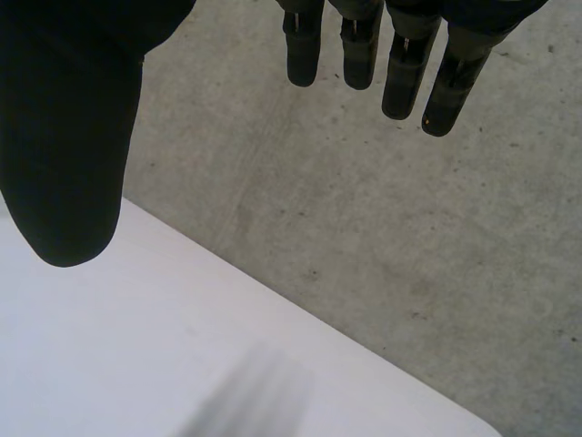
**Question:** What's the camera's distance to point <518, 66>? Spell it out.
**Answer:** twenty-two inches

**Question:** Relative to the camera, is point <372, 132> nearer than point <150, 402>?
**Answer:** nope

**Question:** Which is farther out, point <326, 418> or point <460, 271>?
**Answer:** point <460, 271>

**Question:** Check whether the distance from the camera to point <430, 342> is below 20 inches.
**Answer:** nope

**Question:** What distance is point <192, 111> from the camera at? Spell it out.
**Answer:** twenty-nine inches

